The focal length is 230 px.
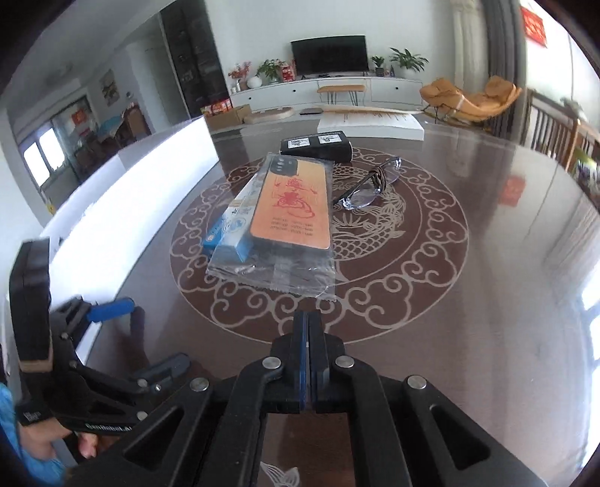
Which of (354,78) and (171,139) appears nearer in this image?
(171,139)

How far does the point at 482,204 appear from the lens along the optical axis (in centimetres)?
22.7

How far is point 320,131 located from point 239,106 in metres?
2.984

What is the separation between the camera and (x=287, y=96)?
7.712ft

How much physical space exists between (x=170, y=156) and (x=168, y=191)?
0.056 m

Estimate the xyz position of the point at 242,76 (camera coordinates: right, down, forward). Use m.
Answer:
(-0.810, -2.462, 2.352)

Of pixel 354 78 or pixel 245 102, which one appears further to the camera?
pixel 245 102

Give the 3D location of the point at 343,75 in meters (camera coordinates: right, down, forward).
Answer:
(0.496, -2.214, 2.133)

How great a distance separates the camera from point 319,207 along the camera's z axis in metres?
0.226

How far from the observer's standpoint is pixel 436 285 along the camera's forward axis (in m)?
0.172

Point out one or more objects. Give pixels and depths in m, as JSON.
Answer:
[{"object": "black case", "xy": [317, 146], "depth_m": 0.300}, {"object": "bag", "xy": [285, 225], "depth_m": 0.200}]

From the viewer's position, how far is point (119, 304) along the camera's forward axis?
177mm

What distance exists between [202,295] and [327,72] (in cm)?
302.4

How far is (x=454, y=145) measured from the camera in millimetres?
344

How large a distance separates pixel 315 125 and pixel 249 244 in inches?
15.71

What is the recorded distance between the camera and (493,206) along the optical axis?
221 mm

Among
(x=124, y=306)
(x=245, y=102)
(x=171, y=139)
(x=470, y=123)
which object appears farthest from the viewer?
(x=245, y=102)

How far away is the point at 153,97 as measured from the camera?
291.3 cm
